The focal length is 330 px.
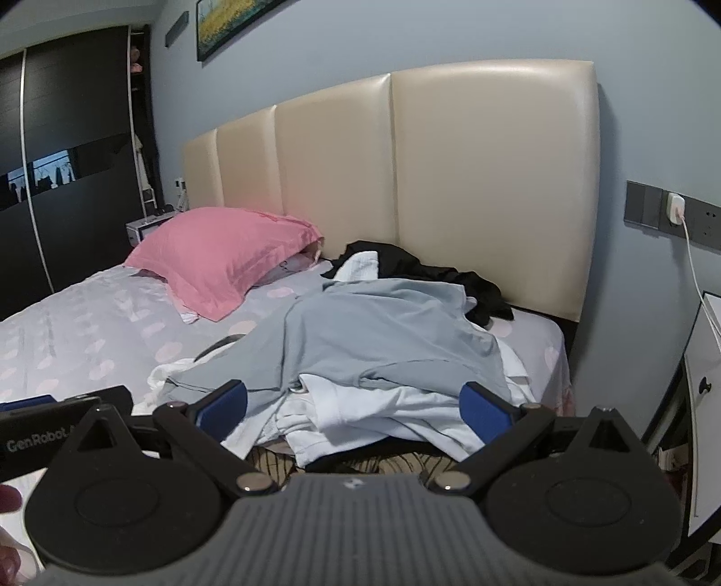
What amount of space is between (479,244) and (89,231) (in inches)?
100.91

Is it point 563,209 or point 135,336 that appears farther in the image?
point 135,336

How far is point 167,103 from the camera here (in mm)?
1771

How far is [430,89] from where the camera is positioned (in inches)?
24.53

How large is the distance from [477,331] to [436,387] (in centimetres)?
14.0

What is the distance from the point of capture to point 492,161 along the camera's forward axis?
604 mm

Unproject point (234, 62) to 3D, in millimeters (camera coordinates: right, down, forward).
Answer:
(-546, -1073, 1168)

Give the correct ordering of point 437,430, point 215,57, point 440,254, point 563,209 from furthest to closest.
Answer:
1. point 215,57
2. point 440,254
3. point 563,209
4. point 437,430

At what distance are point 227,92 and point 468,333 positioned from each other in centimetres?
152.2

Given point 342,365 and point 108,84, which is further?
point 108,84

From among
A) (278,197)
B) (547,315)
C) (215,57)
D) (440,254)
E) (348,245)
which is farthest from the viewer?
(215,57)

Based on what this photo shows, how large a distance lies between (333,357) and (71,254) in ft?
8.357

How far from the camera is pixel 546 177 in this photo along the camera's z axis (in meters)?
0.540

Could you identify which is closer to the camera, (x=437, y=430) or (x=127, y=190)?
(x=437, y=430)

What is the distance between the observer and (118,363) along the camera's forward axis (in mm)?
613

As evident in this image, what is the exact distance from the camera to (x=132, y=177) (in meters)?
2.058

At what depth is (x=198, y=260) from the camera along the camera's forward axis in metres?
0.886

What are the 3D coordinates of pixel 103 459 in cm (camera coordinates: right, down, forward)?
(-5.3, 3.3, 5.1)

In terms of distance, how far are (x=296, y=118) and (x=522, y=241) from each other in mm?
751

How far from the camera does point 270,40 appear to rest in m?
0.987

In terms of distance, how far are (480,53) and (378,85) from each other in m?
0.266

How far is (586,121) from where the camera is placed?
1.444ft

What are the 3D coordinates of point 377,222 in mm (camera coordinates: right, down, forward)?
(56, -207, 872)
